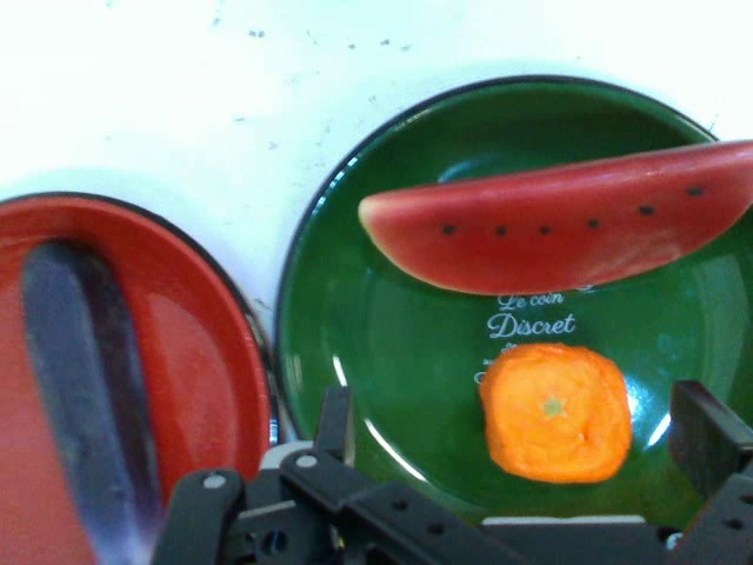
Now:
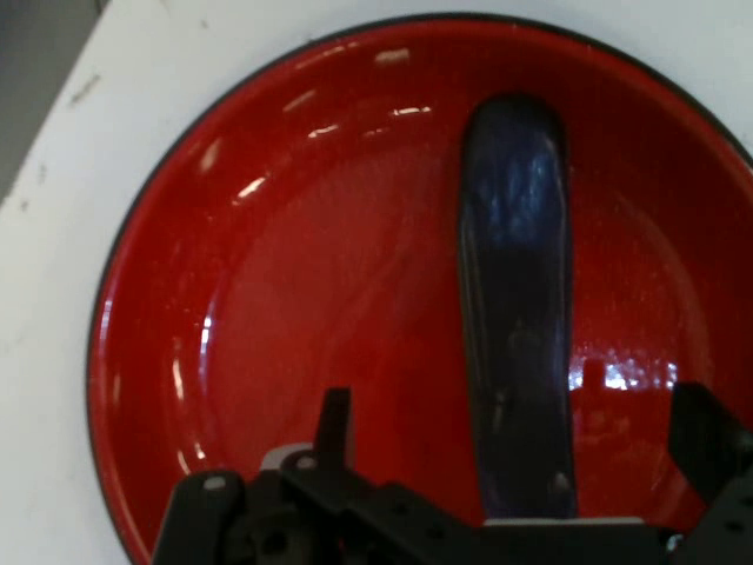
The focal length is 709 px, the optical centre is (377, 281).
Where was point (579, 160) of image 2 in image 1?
[124, 275]
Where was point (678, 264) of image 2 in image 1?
[200, 323]
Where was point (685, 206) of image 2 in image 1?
[185, 285]
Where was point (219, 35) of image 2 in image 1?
out of view
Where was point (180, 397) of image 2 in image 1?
out of view
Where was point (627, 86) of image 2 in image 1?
[117, 222]
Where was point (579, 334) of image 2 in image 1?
[153, 391]
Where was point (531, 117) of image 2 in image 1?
[59, 259]
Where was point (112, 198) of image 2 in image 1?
out of view
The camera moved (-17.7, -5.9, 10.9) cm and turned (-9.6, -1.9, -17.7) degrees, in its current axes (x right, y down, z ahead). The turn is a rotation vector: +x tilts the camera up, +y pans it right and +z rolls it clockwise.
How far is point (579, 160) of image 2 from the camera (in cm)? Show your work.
Same point in image 1: (124, 275)
Lens distortion: small
Corrected for the turn = (124, 275) rotated by (9.6, 1.9, 17.7) degrees = (176, 83)
Shift in x = 176 - 579 = -403 px
Pixels from centre = 176 - 377 = -201 px
Depth = (focal length · move right - pixels from centre · move ahead) / shift = (709 · (-17.7) - (-201) · 10.9) / (-403) = (-12549.3 - (-2190.9)) / (-403) = -10358.4 / (-403) = 25.7 cm
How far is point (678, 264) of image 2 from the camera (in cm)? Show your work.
Same point in image 1: (200, 323)
Lens distortion: small
Corrected for the turn = (200, 323) rotated by (9.6, 1.9, 17.7) degrees = (237, 153)
Shift in x = 237 - 678 = -441 px
Pixels from centre = 237 - 377 = -140 px
Depth = (focal length · move right - pixels from centre · move ahead) / shift = (709 · (-17.7) - (-140) · 10.9) / (-441) = (-12549.3 - (-1526)) / (-441) = -11023.3 / (-441) = 25.0 cm
